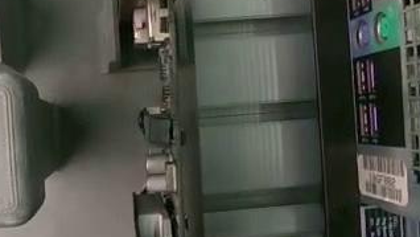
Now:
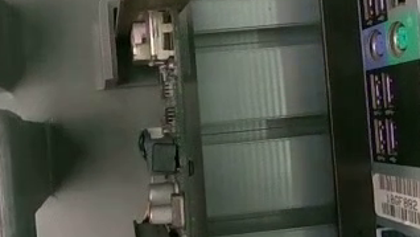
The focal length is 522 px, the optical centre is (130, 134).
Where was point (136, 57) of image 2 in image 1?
[137, 41]
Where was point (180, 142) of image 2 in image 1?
[174, 116]
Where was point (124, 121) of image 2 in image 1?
[126, 102]
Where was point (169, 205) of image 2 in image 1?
[164, 174]
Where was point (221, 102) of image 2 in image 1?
[217, 87]
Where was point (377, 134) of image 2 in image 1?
[362, 117]
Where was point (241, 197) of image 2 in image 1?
[234, 176]
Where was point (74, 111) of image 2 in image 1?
[80, 93]
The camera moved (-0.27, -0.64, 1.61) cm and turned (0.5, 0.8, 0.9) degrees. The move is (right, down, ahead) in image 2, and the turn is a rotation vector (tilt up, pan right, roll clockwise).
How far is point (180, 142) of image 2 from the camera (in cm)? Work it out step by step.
In image 1: (174, 116)
Lens distortion: small
Corrected for the turn = (174, 116) rotated by (-0.5, -0.8, -0.9) degrees = (166, 120)
Disparity in y = 120 - 142 = -22 px
Pixels from centre = 120 - 134 = -14 px
Depth = (focal length * move down - pixels from centre * move ahead) / disparity = (522 * (-0.64) - (-14) * 1.61) / (-22) = (-334.08 - (-22.54)) / (-22) = -311.54 / (-22) = 14.2 cm
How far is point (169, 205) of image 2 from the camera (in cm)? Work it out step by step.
In image 1: (164, 174)
Lens distortion: small
Corrected for the turn = (164, 174) rotated by (-0.5, -0.8, -0.9) degrees = (157, 178)
Disparity in y = 178 - 205 = -27 px
Pixels from centre = 178 - 134 = 44 px
Depth = (focal length * move down - pixels from centre * move ahead) / disparity = (522 * (-0.64) - 44 * 1.61) / (-27) = (-334.08 - 70.84) / (-27) = -404.92 / (-27) = 15.0 cm
